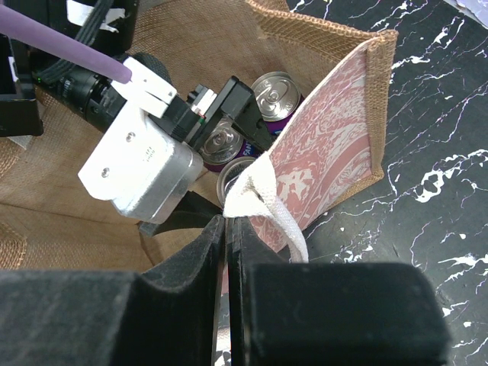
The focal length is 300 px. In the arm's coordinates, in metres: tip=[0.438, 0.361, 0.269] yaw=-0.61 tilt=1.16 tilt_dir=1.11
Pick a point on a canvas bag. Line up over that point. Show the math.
Canvas bag: pixel (207, 41)
Going straight down, the gripper lands at: (228, 219)
Error right in the image ≈ -0.039 m
Error up in the image ≈ 0.157 m
Image right, in the arm's axes = (cos(yaw), sin(yaw)) = (cos(-0.61), sin(-0.61)) = (0.820, -0.573)
Image up, in the arm's axes = (-sin(yaw), cos(yaw)) = (0.573, 0.820)
Move = error right * image right + error up * image up = -0.039 * (0.820, -0.573) + 0.157 * (0.573, 0.820) = (0.058, 0.151) m
New position = tip + move = (0.438, 0.361) + (0.058, 0.151) = (0.496, 0.512) m
Distance to move = sqrt(0.058^2 + 0.151^2) = 0.162 m
Already lined up (within 0.02 m)? 0.162 >= 0.02, so no
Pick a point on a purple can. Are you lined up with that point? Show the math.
Purple can: pixel (278, 97)
Going straight down, the gripper lands at: (228, 219)
Error right in the image ≈ 0.006 m
Error up in the image ≈ 0.136 m
Image right, in the arm's axes = (cos(yaw), sin(yaw)) = (cos(-0.61), sin(-0.61)) = (0.820, -0.573)
Image up, in the arm's axes = (-sin(yaw), cos(yaw)) = (0.573, 0.820)
Move = error right * image right + error up * image up = 0.006 * (0.820, -0.573) + 0.136 * (0.573, 0.820) = (0.083, 0.108) m
New position = tip + move = (0.438, 0.361) + (0.083, 0.108) = (0.521, 0.469) m
Distance to move = sqrt(0.083^2 + 0.108^2) = 0.136 m
Lined up (within 0.02 m)? 0.136 >= 0.02, so no
